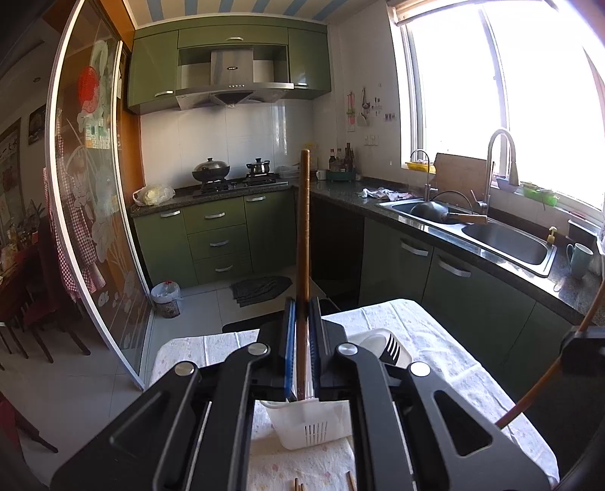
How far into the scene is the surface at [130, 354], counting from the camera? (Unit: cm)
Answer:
95 centimeters
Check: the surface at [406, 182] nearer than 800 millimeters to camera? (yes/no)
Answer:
No
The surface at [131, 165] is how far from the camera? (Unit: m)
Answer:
1.47 meters
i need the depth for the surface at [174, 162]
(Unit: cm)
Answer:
186 centimeters
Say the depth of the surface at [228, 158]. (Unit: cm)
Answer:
205 centimeters
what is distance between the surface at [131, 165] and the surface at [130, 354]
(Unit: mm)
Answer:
1460 millimeters
